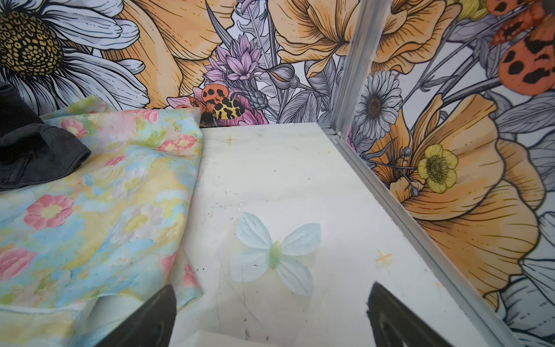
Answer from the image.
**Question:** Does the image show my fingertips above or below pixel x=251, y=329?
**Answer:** above

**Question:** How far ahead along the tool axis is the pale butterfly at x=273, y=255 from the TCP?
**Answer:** around 97 mm

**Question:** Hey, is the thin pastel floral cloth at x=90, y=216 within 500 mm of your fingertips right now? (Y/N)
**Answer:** Y

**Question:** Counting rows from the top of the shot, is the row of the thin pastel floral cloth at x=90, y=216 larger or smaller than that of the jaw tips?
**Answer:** smaller

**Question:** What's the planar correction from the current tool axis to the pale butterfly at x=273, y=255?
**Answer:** 4 mm to the right, 76 mm down

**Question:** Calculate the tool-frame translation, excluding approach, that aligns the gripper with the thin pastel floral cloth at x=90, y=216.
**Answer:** 214 mm to the left, 48 mm down

